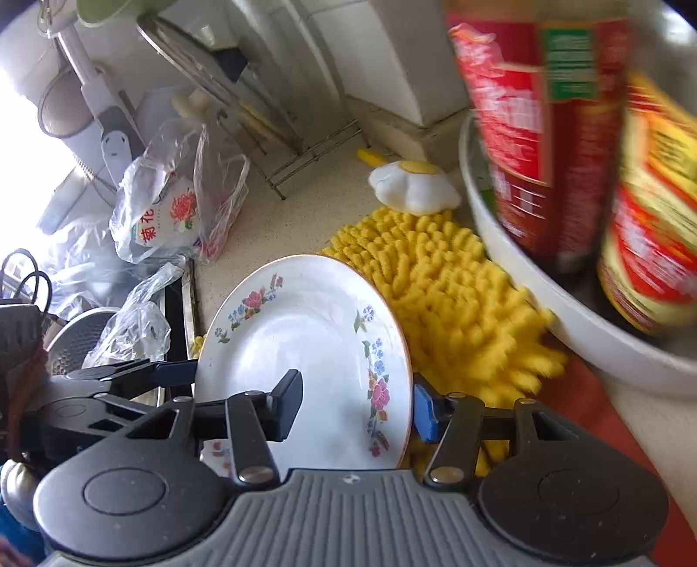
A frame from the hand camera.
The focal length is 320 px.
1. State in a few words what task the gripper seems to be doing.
Handling a floral plate
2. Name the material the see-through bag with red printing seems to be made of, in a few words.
Thin clear plastic
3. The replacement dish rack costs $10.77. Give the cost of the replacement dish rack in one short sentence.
The replacement dish rack costs $10.77.
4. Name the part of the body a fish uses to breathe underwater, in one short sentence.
A fish uses its gills to breathe underwater.
5. Looking at this photo, what's the depth of the surface at column 224, row 284? A rough figure will do.
332mm
6. How far apart are the yellow shaggy mat at column 458, row 296 and the surface at column 511, row 292 in real space, point to point? A rough figure will do.
33mm
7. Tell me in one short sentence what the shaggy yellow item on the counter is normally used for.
It looks like a cleaning cloth or mitt, normally used for wiping or dusting.
8. Need depth of the yellow shaggy mat at column 458, row 296 from the camera. A rough figure will do.
183mm
